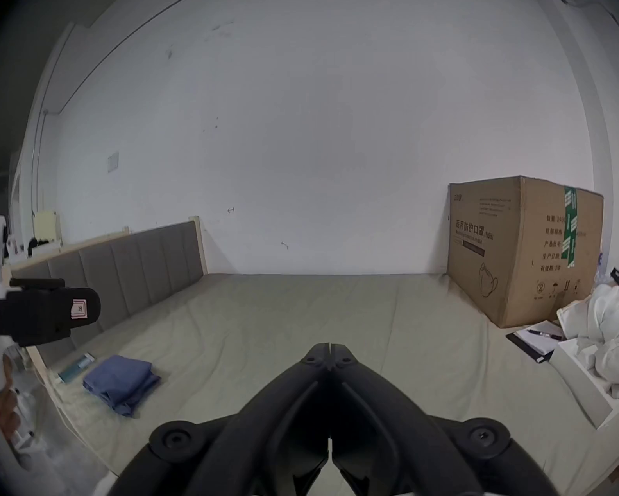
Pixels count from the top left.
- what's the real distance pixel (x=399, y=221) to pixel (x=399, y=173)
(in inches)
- 9.9 inches.
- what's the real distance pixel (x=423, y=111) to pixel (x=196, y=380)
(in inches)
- 57.7 inches.
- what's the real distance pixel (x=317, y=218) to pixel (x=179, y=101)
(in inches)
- 53.6 inches.
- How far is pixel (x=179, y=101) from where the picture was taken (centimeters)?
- 122.7 centimeters.
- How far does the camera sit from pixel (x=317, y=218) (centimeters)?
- 119.7 centimeters.
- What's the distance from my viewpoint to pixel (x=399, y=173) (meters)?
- 1.051 meters.
